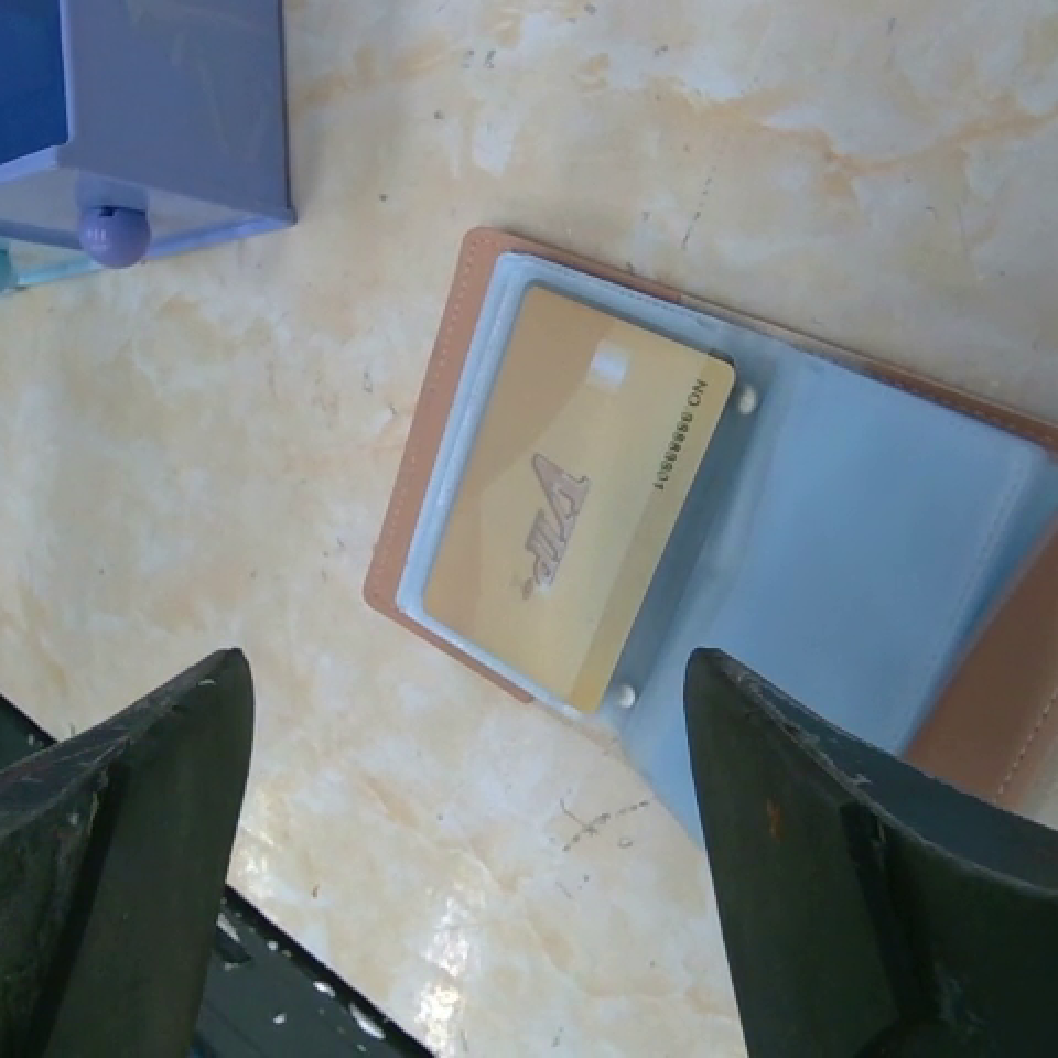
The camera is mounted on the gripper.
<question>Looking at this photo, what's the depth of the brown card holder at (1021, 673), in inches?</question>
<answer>7.0 in</answer>
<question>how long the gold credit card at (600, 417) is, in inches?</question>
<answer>3.3 in</answer>
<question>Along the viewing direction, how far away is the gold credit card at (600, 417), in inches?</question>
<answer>8.3 in</answer>
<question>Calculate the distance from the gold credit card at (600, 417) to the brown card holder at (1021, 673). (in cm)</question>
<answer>9.7 cm</answer>
